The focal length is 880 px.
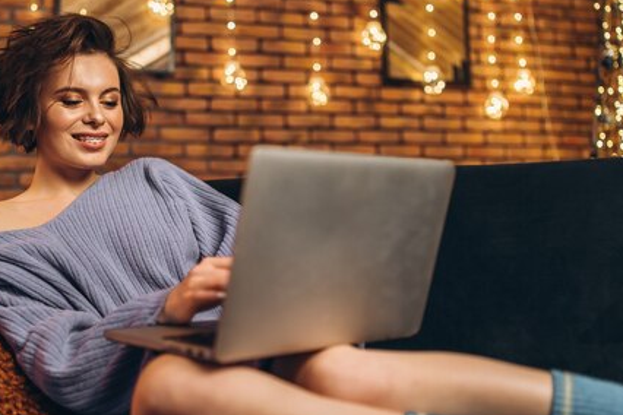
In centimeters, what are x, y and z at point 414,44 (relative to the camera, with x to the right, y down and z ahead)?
(55, -86, 464)

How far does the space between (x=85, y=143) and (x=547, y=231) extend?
100cm

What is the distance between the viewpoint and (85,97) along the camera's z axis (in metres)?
1.94

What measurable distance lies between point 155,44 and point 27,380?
2.90 metres

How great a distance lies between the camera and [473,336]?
5.71ft

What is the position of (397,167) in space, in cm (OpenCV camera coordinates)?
(11, -5, 109)

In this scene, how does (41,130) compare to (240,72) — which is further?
(240,72)

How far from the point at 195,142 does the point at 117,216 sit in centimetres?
252

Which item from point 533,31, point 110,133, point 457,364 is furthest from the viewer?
point 533,31

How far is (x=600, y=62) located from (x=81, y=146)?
2.73 metres

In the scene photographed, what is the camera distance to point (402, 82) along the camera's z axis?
15.2 ft

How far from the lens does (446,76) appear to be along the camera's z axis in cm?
470

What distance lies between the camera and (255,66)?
436 centimetres

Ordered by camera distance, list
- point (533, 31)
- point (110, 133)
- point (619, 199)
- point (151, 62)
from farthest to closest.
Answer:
1. point (533, 31)
2. point (151, 62)
3. point (110, 133)
4. point (619, 199)

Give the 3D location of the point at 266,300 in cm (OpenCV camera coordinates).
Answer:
(-5, 11, 102)

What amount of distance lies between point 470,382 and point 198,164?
124 inches

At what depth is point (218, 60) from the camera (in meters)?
4.29

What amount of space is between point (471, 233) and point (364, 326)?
62 centimetres

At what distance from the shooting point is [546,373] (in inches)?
46.7

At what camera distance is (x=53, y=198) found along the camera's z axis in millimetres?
1945

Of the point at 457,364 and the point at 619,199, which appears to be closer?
the point at 457,364

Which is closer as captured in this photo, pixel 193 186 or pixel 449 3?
pixel 193 186

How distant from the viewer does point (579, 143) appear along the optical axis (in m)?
5.06
